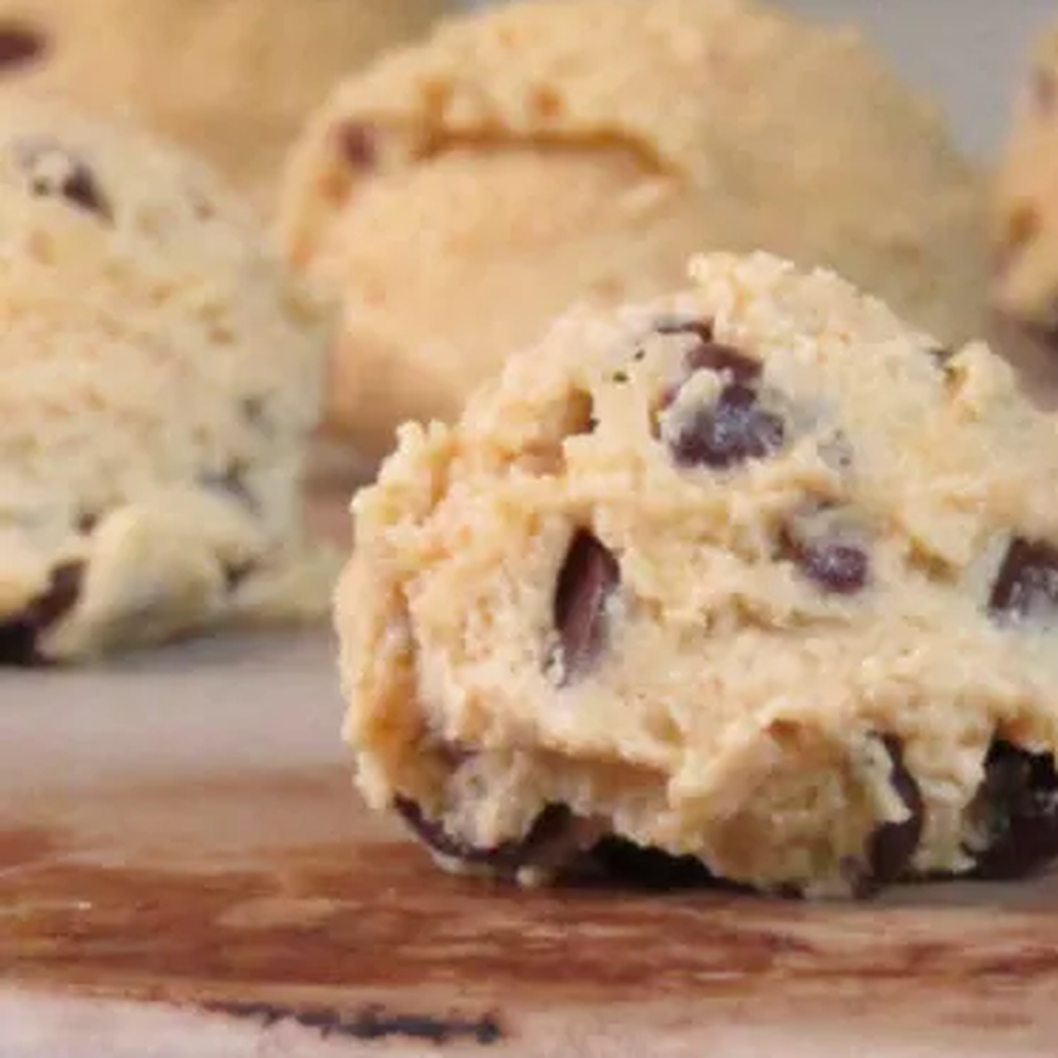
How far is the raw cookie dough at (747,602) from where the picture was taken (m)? 0.223 m
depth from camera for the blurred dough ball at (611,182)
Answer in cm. 34.1 cm
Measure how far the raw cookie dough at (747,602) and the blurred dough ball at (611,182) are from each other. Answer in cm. 12.1 cm
